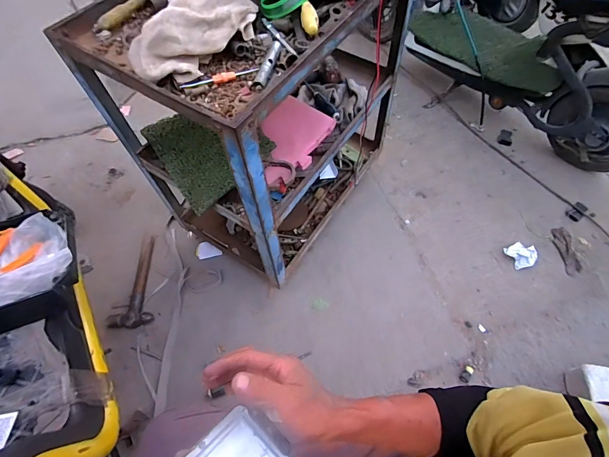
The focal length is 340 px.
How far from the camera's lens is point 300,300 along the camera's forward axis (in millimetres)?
1054

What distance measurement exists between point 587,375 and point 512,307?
25.0 centimetres

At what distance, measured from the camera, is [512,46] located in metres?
1.232

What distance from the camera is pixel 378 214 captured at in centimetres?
119.0

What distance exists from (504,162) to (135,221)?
54.86 inches

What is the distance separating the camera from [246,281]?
1078 mm

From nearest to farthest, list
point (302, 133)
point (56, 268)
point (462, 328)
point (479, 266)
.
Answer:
point (56, 268)
point (302, 133)
point (462, 328)
point (479, 266)

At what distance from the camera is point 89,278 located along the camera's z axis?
108.7 cm

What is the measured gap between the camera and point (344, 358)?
3.199 feet

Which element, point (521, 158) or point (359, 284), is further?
point (521, 158)

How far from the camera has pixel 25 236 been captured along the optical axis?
68.2cm

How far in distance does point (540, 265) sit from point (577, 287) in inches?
4.87

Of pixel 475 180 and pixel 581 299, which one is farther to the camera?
pixel 475 180

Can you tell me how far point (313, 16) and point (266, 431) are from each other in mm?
621

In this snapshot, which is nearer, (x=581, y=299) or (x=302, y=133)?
(x=302, y=133)

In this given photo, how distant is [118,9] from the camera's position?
0.631 meters

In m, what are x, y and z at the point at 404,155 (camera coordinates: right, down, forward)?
(0.402, -0.292, 1.338)

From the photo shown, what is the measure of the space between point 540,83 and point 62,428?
1607 millimetres

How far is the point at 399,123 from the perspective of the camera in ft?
4.699

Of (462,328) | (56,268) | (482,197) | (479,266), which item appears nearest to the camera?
(56,268)

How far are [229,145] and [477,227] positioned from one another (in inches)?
39.28

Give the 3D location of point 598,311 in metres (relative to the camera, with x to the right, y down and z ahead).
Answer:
(0.921, 0.260, 1.009)

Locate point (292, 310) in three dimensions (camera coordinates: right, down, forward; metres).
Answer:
(-0.031, 0.245, 1.041)
